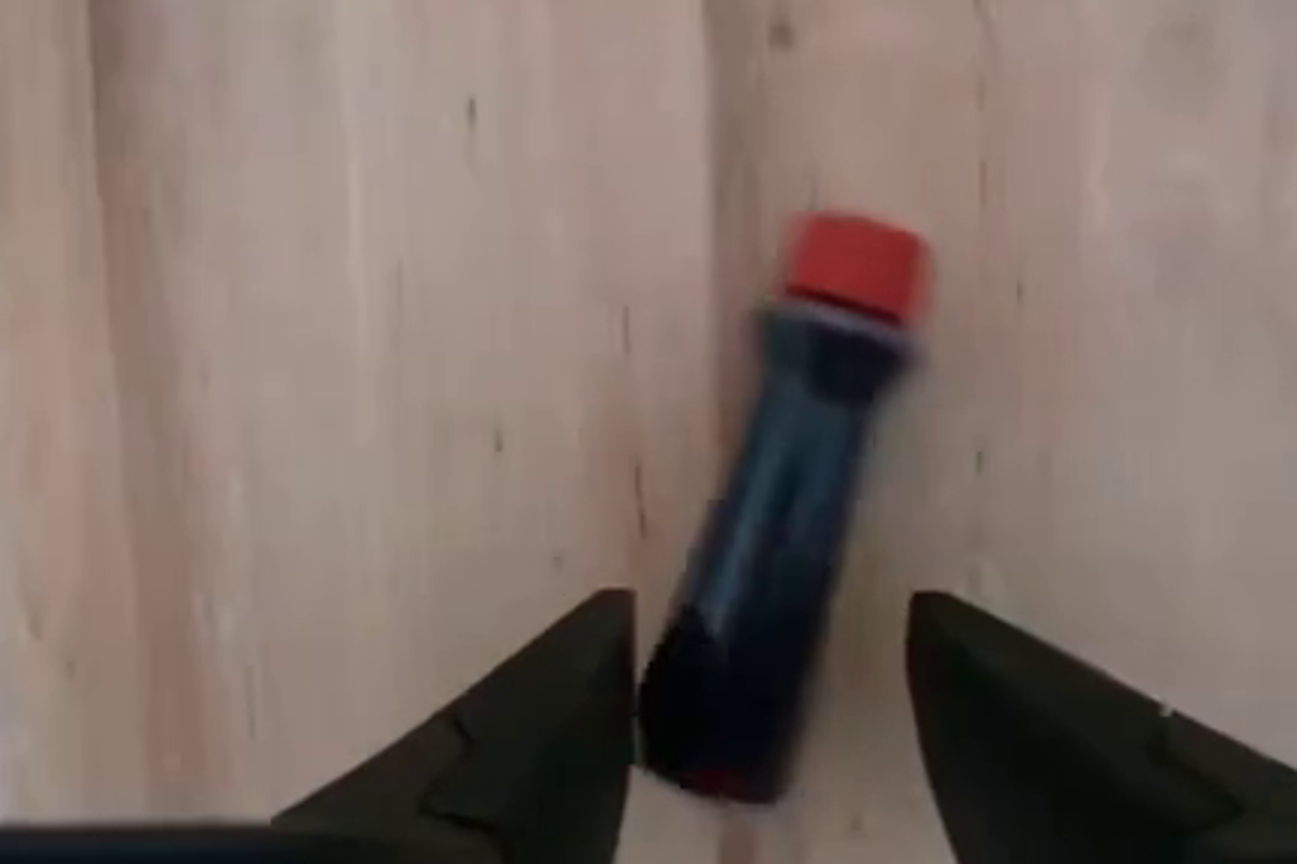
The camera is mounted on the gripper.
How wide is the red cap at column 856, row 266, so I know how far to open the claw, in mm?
14 mm
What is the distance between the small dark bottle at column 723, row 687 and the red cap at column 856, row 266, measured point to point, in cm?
4.6 cm
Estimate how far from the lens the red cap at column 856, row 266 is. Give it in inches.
4.0 in
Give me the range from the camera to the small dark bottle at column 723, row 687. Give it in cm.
9.8 cm
